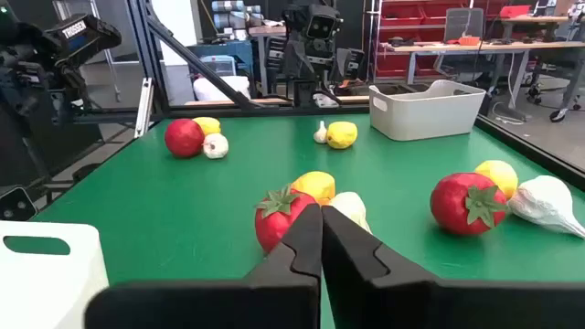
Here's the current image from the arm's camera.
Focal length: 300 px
How far is the lemon seen at (342, 131) laterally from where the fingertips are? A rough figure will do. Tell me briefly.
Just about 7 cm to the right.
How much approach distance remains between the fingertips and the lemon seen at (342, 131)? A rough figure will do. Tell me briefly.
42 cm forward.
Looking at the gripper, is the garlic bulb seen at (541, 201) off to its left or its right? Tell me briefly.
Right, that's it.
You're trying to reach the red fruit seen at (468, 199). Move left or right? Tell me briefly.
It's right for the red fruit seen at (468, 199).
